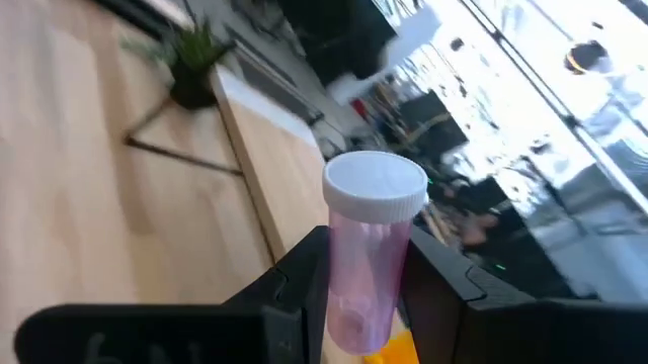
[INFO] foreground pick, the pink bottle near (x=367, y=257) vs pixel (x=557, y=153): The pink bottle near (x=367, y=257).
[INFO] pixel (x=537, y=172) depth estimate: 12 ft.
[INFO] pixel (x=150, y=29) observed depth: 2 ft.
